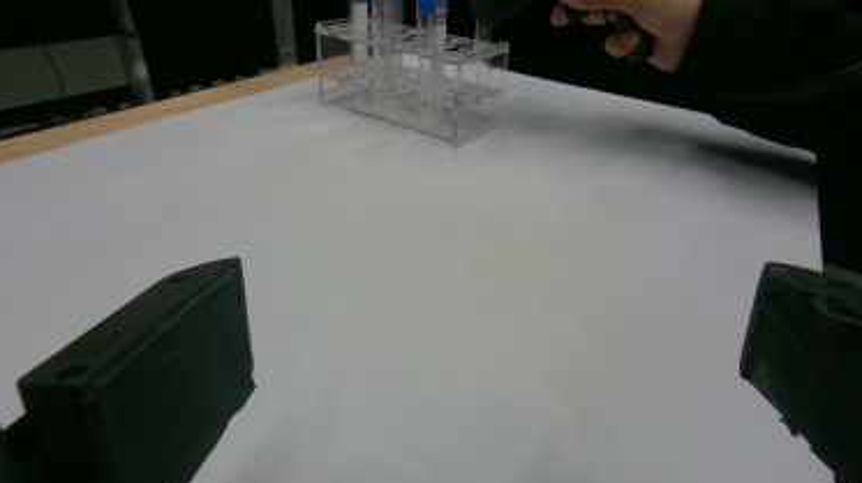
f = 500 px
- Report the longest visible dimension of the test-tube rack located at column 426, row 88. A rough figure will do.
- approximately 0.17 m
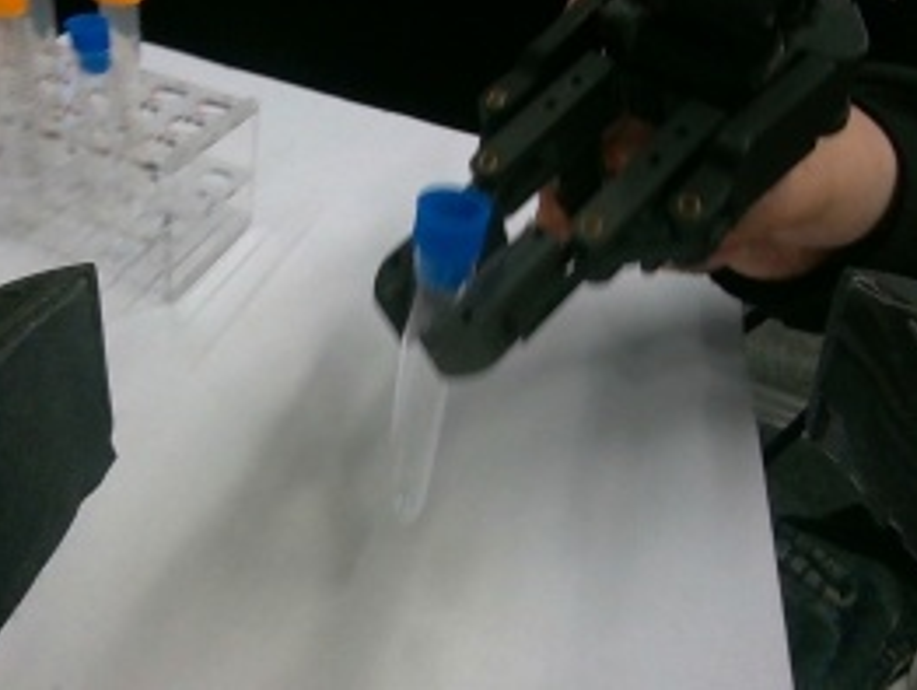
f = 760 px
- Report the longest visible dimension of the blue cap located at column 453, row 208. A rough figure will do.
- approximately 0.02 m
